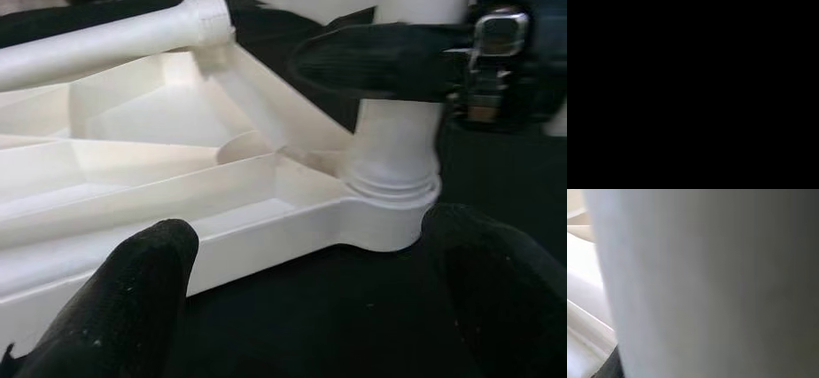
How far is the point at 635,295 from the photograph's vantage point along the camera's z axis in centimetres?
7.0

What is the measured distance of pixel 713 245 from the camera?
0.057 m

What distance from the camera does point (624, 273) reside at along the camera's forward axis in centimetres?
7.3

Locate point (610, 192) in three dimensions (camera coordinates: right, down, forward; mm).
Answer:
(-24, -26, 83)

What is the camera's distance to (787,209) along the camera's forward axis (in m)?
0.051

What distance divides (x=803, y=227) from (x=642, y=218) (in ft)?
0.117

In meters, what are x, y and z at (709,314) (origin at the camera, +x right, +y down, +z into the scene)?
(0.003, 0.006, 0.060)

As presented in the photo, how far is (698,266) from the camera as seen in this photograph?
0.192 feet

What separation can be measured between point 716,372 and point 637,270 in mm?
28

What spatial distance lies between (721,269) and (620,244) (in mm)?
35

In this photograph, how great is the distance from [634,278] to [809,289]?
39 millimetres

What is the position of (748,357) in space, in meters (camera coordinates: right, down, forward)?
(0.011, 0.015, 0.060)

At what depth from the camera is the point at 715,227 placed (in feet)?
0.188

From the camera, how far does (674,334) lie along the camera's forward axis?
64mm

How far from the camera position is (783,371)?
61mm

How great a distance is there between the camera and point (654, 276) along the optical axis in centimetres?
6.4
